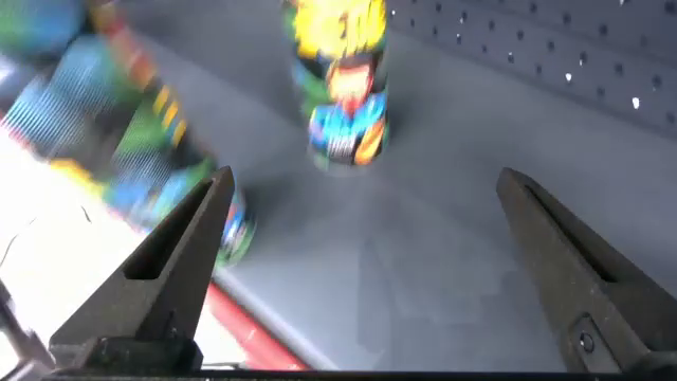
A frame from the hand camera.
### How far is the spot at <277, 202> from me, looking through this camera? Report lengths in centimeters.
I'd estimate 26.8 centimeters.

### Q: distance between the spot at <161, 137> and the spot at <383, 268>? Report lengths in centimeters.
It's about 15.4 centimeters.

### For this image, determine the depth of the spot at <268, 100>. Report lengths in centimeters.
The depth is 32.5 centimeters.

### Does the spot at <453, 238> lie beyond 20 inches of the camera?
no

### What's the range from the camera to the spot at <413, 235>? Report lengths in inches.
Somewhere near 9.6 inches.

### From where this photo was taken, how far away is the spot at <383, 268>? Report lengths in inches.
It's roughly 9.2 inches from the lens.

